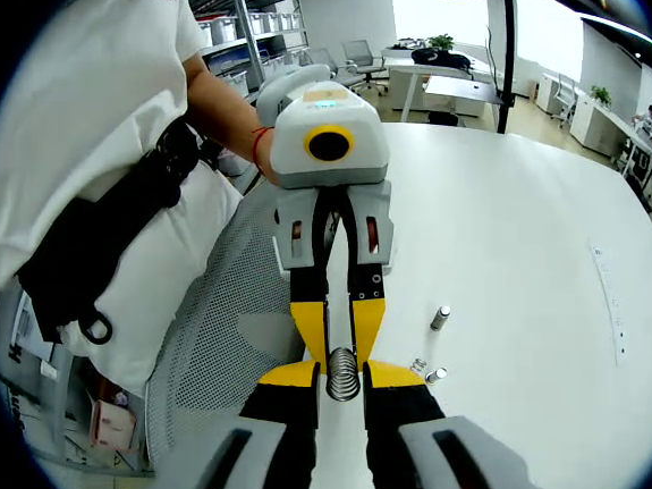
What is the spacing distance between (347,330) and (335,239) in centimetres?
16.6

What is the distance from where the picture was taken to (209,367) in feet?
0.76

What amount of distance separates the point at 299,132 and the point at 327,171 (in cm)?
3.5

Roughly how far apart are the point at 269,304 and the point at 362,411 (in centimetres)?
19.2

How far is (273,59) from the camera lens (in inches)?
71.18

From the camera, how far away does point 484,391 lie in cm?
21.3

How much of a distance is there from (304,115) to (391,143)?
56.3 cm

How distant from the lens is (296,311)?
0.14 meters

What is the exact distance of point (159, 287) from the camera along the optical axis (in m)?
0.17

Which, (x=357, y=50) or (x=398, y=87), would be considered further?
(x=357, y=50)

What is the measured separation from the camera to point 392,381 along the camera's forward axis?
0.08 m

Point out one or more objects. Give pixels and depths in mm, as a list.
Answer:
- pin (440,318): 255 mm

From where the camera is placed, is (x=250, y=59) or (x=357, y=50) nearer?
(x=250, y=59)

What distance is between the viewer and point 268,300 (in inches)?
12.83

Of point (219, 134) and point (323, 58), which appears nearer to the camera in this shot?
point (219, 134)

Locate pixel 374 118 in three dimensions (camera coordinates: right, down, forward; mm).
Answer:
(26, -70, 117)

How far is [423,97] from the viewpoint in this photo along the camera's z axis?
227.8 cm

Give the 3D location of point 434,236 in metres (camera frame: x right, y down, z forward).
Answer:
(0.188, -0.015, 0.384)
